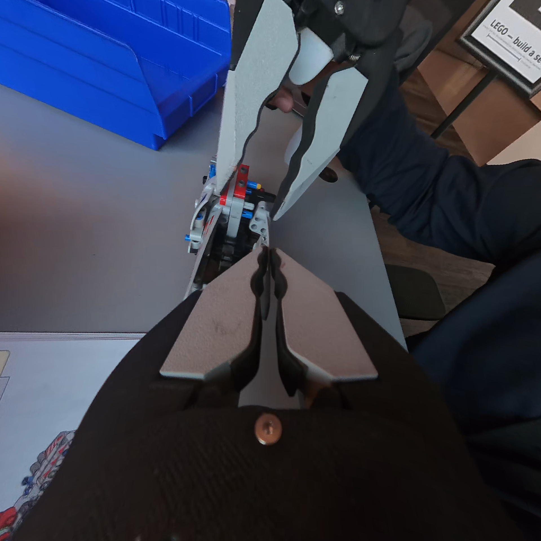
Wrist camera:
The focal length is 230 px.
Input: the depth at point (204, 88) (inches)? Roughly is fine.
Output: Roughly 12 inches.
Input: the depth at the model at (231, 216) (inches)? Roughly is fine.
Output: Roughly 6 inches.
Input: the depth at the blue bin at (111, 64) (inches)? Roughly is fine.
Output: Roughly 8 inches.
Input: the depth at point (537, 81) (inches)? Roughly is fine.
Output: Roughly 22 inches.
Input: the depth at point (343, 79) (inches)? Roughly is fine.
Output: Roughly 5 inches.
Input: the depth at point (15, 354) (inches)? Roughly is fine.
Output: Roughly 6 inches.
